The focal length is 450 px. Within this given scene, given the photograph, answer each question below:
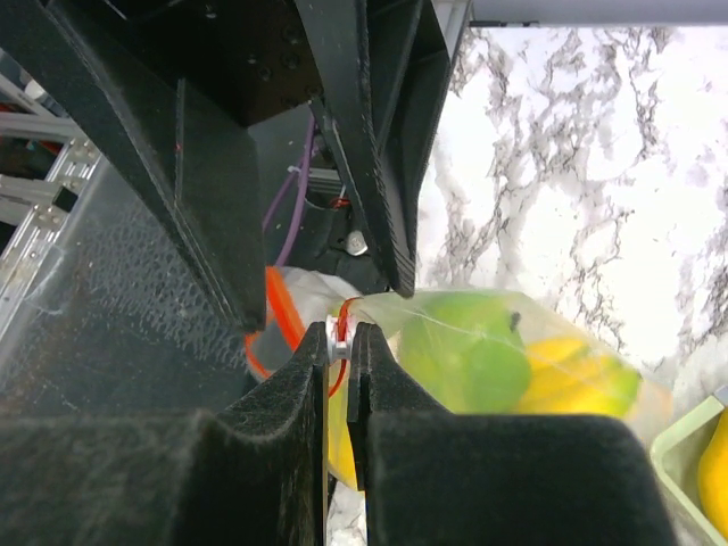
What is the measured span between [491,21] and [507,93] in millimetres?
143

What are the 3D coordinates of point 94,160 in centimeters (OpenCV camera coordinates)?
(-41.8, -17.6, 68.4)

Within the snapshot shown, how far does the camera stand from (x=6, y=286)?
2.039ft

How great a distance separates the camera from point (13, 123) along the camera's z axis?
2.350 feet

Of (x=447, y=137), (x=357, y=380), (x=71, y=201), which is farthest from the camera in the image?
(x=71, y=201)

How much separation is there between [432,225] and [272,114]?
349 mm

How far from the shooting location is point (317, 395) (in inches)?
3.40

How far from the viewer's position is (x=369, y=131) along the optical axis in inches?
3.92

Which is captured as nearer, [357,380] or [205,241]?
[357,380]

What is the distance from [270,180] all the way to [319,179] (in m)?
0.068

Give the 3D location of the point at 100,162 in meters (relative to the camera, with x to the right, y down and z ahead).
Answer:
(-0.408, -0.173, 0.681)

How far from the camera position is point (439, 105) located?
139 millimetres

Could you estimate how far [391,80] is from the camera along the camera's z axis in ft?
0.384

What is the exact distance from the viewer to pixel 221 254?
12.4 cm

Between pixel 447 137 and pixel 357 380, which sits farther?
pixel 447 137

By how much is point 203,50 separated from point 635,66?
1.753 feet

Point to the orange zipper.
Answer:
[276,313]

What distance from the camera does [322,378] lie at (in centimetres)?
10.0
